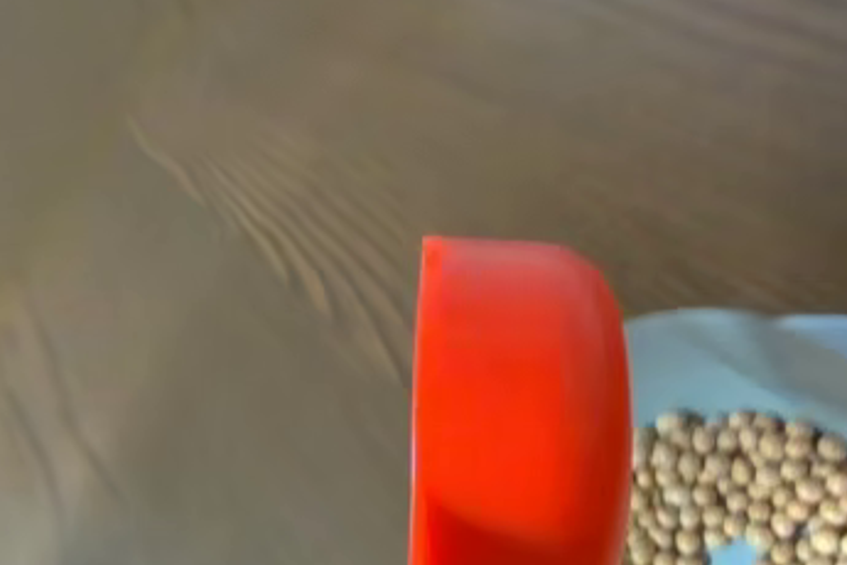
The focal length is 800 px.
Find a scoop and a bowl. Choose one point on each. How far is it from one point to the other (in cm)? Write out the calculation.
Scoop: at (519, 347), depth ~ 10.6 cm
Bowl: at (715, 359), depth ~ 19.1 cm
Gap in the image plane ~ 6.0 cm
Depth gap = 19.1 - 10.6 = 8.5 cm
Total distance = sqrt(gap in the image plane**2 + depth gap**2) = sqrt(6.0**2 + 8.5**2) = 10.4 cm
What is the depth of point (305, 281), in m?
0.46
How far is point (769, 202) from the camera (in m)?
0.28
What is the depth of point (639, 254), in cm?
31.2
